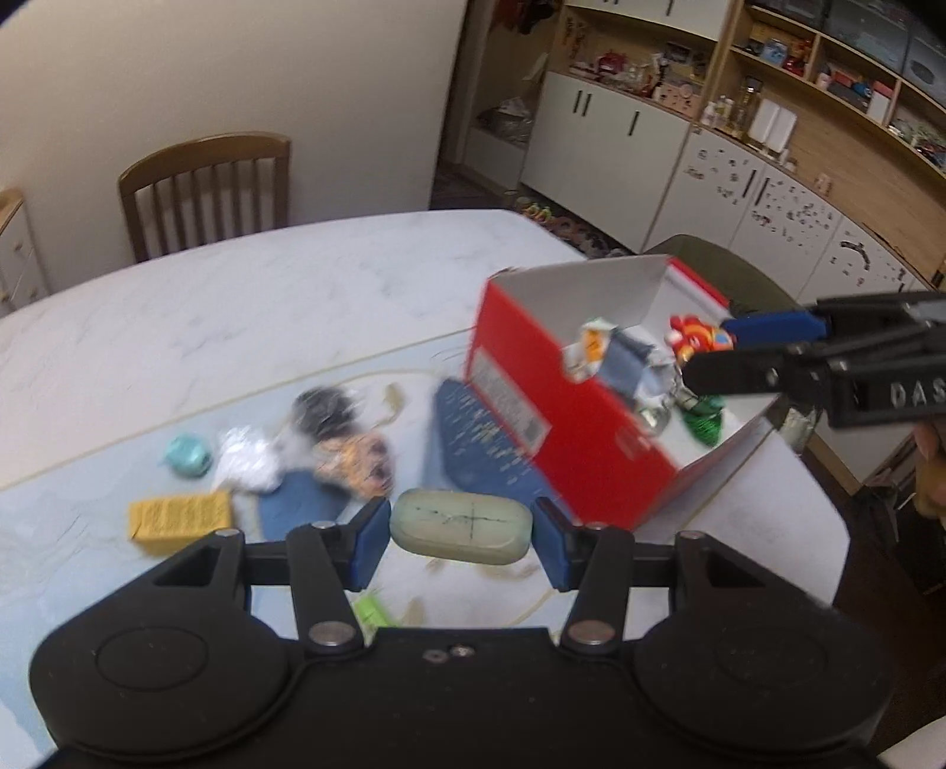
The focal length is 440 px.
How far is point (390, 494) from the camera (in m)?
0.315
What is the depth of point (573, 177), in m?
2.236
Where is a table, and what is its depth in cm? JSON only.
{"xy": [237, 308], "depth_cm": 42.6}
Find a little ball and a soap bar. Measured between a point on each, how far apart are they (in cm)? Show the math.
Little ball: pixel (188, 454), depth ≈ 27.8 cm
Soap bar: pixel (462, 527), depth ≈ 15.0 cm
Gap across the image ≈ 20.3 cm
Depth gap = 27.8 − 15.0 = 12.8 cm
Total distance = √(gap across the image² + depth gap²) = √(20.3² + 12.8²) = 24.0 cm
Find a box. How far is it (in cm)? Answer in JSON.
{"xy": [567, 438], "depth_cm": 31.3}
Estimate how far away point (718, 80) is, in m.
1.358
